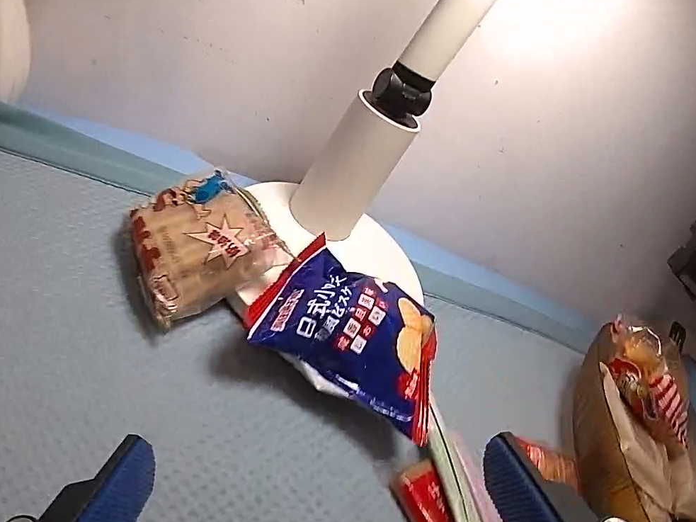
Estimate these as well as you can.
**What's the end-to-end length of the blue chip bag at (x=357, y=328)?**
9.4 cm

